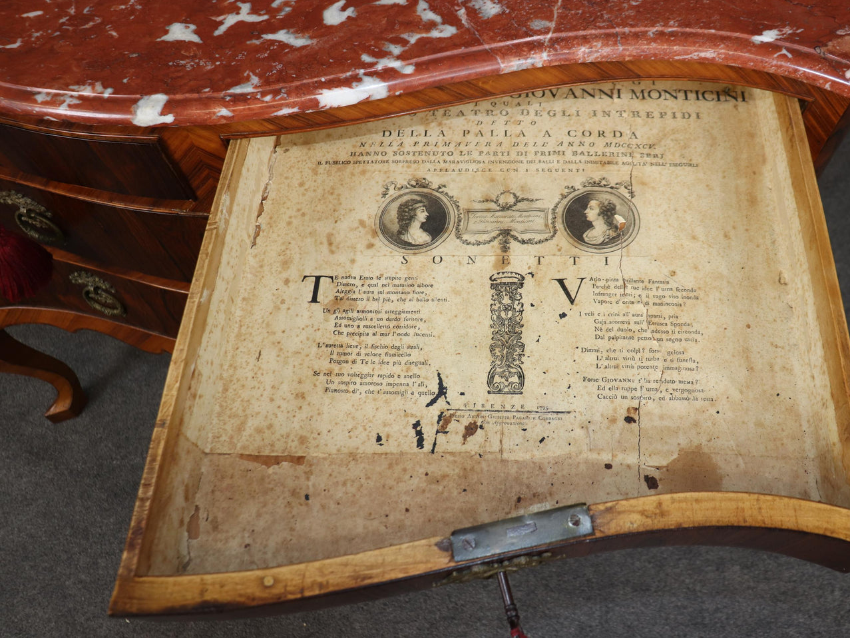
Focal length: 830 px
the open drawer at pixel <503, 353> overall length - 49.0 centimeters.
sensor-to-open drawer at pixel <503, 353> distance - 59.5 centimeters.
